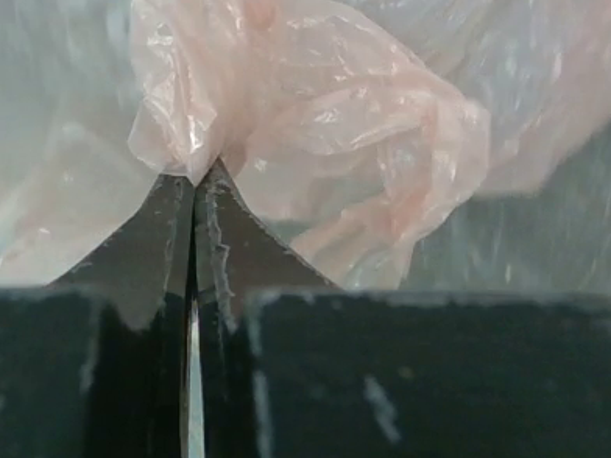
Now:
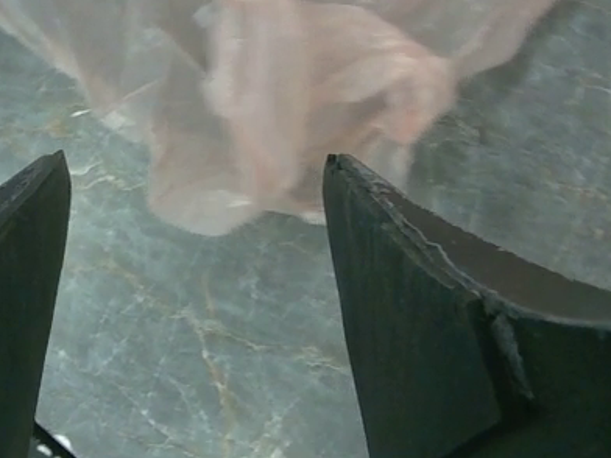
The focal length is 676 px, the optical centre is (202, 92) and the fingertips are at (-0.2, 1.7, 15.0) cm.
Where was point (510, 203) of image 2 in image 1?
[532, 219]
